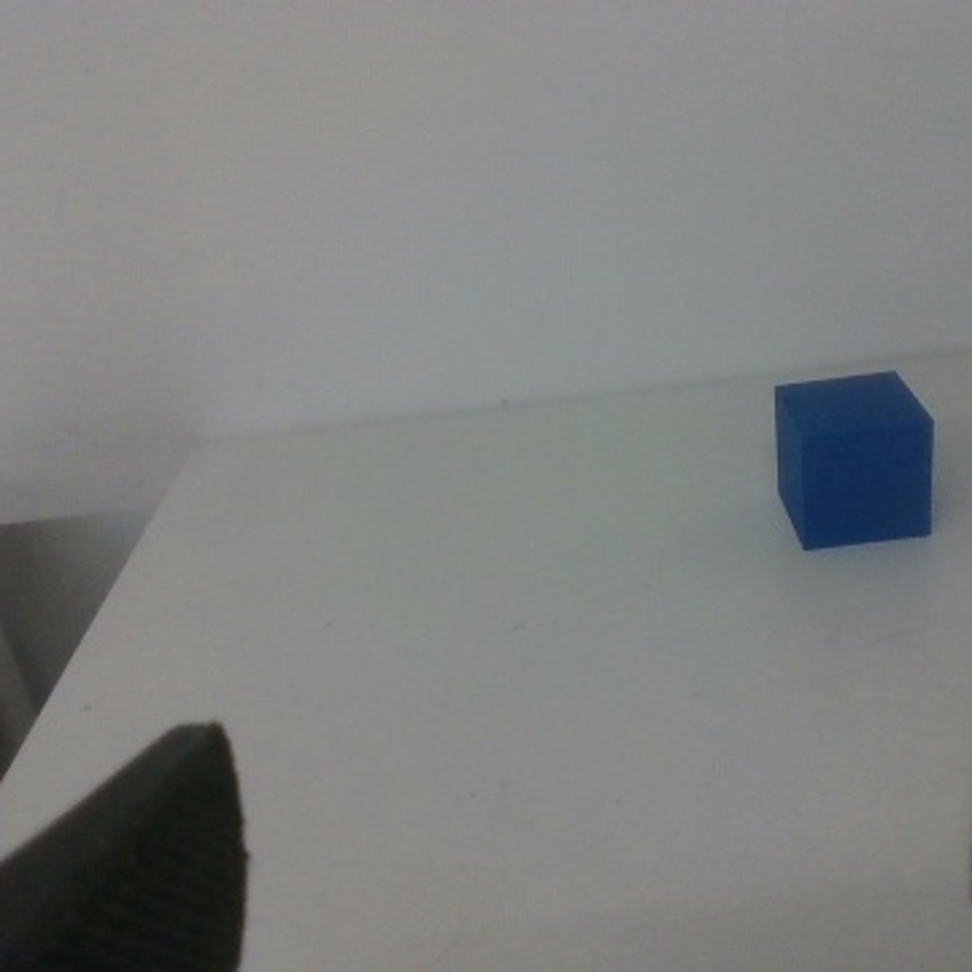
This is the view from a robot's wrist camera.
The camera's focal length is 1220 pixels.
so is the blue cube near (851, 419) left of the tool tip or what no
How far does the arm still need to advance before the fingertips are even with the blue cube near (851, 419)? 346 millimetres
